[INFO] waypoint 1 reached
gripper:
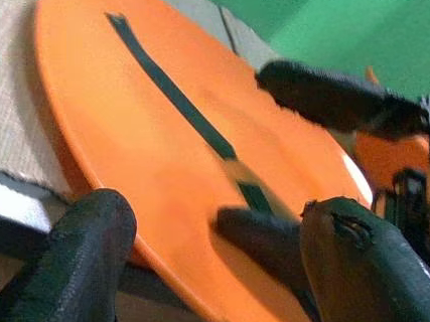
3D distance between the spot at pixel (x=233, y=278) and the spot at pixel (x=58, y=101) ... 8 cm
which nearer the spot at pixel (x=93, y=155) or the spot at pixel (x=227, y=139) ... the spot at pixel (x=93, y=155)
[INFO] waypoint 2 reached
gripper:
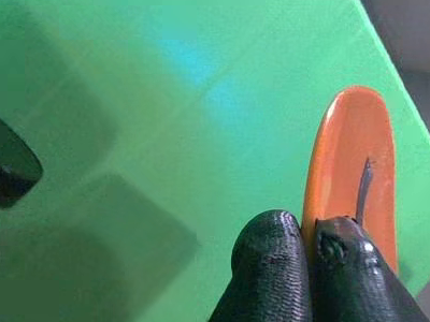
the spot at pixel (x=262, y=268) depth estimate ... 7 cm
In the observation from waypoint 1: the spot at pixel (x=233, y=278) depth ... 13 cm
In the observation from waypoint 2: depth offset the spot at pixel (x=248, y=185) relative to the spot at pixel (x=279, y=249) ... 38 cm
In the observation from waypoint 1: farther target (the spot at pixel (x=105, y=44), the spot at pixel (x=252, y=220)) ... the spot at pixel (x=105, y=44)
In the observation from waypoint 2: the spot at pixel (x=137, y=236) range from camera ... 42 cm
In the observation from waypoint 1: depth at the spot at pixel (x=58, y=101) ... 13 cm
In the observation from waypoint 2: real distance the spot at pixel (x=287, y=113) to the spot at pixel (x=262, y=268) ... 39 cm
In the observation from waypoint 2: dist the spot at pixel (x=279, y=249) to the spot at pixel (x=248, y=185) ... 39 cm
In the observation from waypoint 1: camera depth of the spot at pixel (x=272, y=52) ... 47 cm
